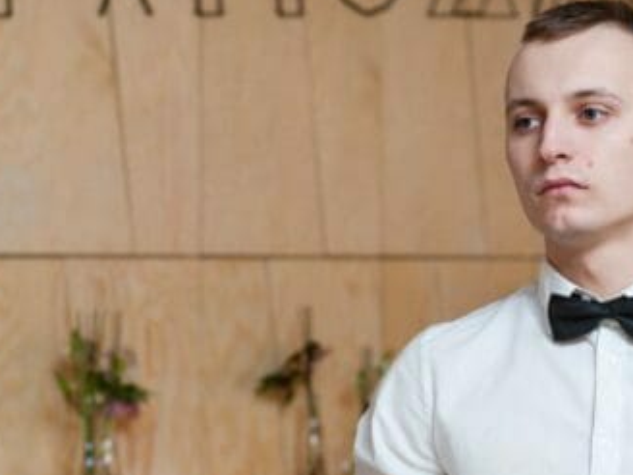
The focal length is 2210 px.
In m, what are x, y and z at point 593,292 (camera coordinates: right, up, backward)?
(0.29, -0.06, -2.32)

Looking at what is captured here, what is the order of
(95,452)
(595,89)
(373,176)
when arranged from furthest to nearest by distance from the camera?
(373,176) > (95,452) > (595,89)

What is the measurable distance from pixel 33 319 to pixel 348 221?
39.2 inches

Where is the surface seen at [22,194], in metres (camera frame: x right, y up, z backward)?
(-0.60, 0.09, -4.48)

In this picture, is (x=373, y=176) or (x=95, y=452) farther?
(x=373, y=176)

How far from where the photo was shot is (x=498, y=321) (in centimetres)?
240

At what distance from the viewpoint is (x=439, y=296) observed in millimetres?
5464

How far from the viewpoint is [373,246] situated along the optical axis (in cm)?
529

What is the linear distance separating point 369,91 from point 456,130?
322 mm

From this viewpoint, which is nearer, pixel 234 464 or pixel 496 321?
pixel 496 321

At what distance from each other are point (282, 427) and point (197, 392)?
29cm

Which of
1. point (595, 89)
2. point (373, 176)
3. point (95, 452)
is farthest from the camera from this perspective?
point (373, 176)

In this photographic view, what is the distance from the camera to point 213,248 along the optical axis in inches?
193

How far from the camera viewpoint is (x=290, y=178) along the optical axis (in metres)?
5.07

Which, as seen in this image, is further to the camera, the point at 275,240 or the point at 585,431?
the point at 275,240

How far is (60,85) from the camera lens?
15.0 feet

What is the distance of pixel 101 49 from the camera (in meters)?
4.66

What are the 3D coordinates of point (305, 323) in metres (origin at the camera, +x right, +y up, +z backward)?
(-0.02, -0.20, -5.10)

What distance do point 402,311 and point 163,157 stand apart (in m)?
0.87

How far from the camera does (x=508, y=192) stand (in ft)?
18.6

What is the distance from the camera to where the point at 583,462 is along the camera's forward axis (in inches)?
88.6

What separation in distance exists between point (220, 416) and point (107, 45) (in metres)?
0.87

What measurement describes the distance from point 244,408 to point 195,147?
1.97ft
